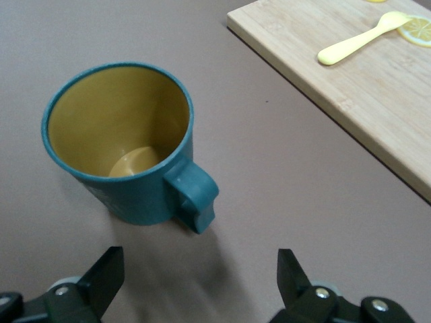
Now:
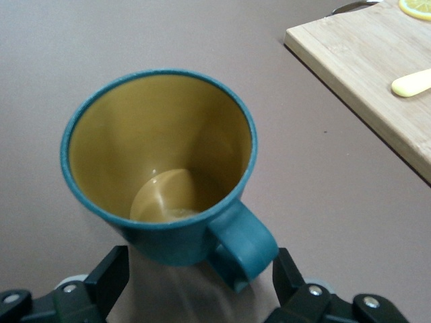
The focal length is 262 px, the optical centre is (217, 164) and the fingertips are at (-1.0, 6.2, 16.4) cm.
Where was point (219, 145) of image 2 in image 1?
[172, 121]
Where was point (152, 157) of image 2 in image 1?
[119, 138]
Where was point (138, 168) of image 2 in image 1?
[108, 148]
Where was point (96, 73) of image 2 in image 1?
[55, 70]
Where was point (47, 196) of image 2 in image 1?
[29, 185]
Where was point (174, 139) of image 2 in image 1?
[134, 121]
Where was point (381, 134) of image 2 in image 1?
[312, 98]
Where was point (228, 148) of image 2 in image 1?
[175, 124]
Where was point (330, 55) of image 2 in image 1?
[266, 34]
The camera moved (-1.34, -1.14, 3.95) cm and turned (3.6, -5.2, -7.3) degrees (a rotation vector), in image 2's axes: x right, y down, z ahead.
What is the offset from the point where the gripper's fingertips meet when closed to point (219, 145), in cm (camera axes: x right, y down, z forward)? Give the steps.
Same point in image 1: (172, 121)
Lens distortion: small
Without the rotation = (172, 121) rotated by (-3.6, 5.2, 7.3) degrees = (201, 134)
Disparity in x = 201 - 219 = -18 px
Pixels from centre = 201 - 217 = -16 px
Depth = (focal length * move right - pixels from centre * move ahead) / disparity = (262 * (-1.34) - (-16) * 3.95) / (-18) = (-351.08 - (-63.2)) / (-18) = -287.88 / (-18) = 16.0 cm
Right of the camera = (x - centre x) * depth / focal length = (219 - 217) * 16.0 / 262 = 0.1 cm
Down from the camera = (y - centre y) * depth / focal length = (145 - 164) * 16.0 / 262 = -1.2 cm
Offset = (right, down, depth) - fingertips = (0.1, -1.2, 16.0) - (-1.0, 6.2, 16.4) = (1.1, -7.4, -0.4) cm
Between the fingers? no
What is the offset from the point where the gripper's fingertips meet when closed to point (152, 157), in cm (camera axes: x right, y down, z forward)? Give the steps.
Same point in image 1: (119, 138)
Lens distortion: small, but the point shifts too little to triangulate reliably
Depth by eye ~ 18.2 cm
Right of the camera = (x - centre x) * depth / focal length = (152 - 217) * 18.2 / 262 = -4.5 cm
Down from the camera = (y - centre y) * depth / focal length = (157 - 164) * 18.2 / 262 = -0.5 cm
Offset = (right, down, depth) - fingertips = (-4.5, -0.5, 18.2) - (-1.0, 6.2, 16.4) = (-3.5, -6.7, 1.8) cm
Between the fingers? no
